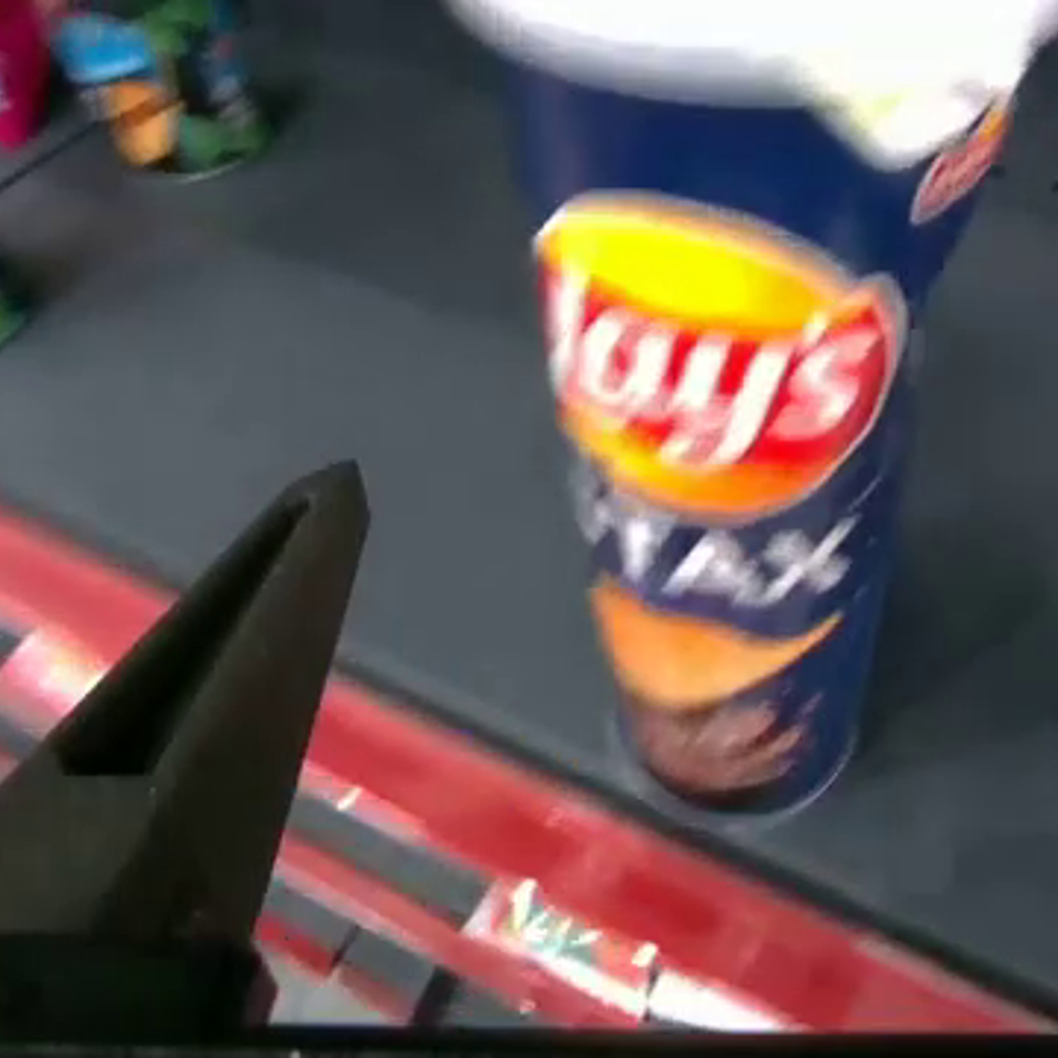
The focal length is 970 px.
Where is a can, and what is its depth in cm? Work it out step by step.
Location: (148, 57)
Opposite edges: (90, 105), (243, 62)
Size in the image = √((243 - 90)² + (105 - 62)²) = 159 px
Actual size ≈ 6.4 cm
Depth = focal length · actual size / size in the image = 970 · 6.4 / 159 = 39.0 cm
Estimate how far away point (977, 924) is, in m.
0.228
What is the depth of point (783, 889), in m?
0.236
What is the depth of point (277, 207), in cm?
41.4
